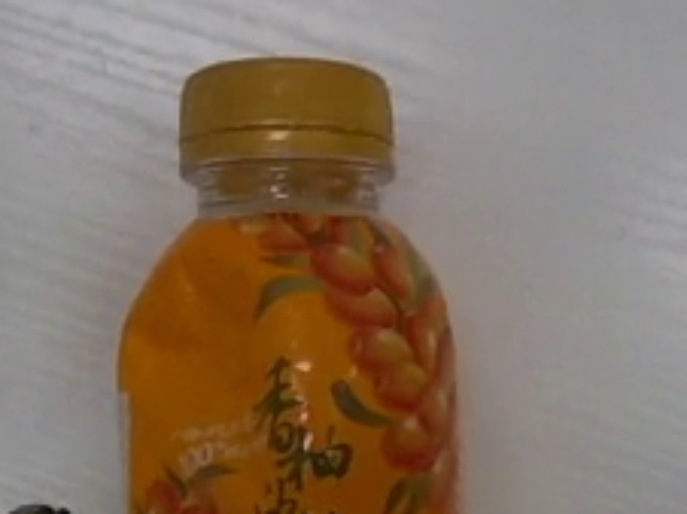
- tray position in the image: No tray visible
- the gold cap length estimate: 3.7 cm
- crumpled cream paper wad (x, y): Crumpled cream paper wad not found
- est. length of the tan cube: Tan cube not visible
